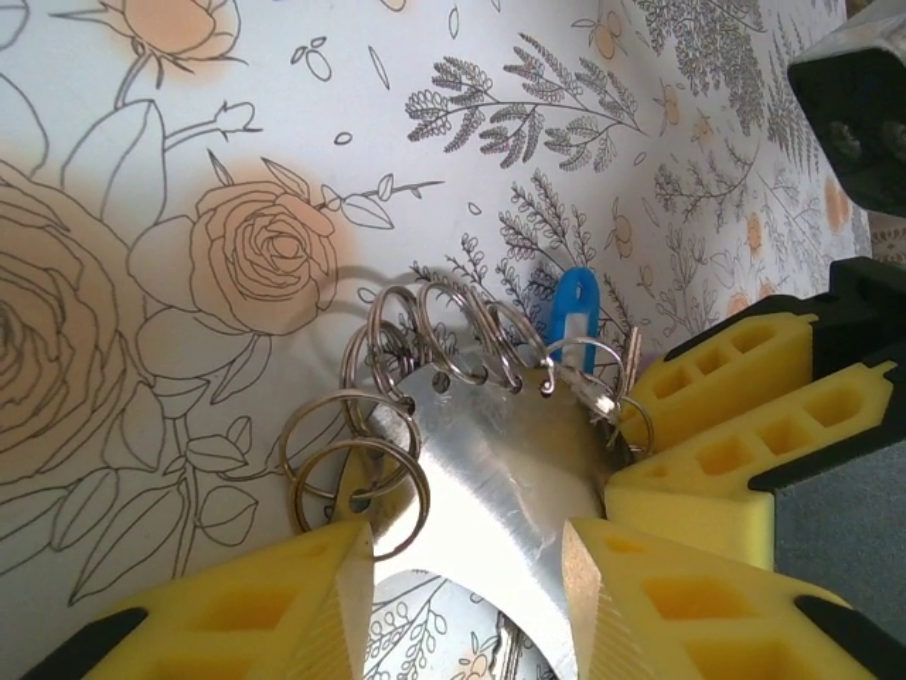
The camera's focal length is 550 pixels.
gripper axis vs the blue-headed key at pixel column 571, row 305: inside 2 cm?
no
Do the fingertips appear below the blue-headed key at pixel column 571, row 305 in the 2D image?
yes
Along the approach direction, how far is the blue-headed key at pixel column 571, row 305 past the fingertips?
6.0 cm
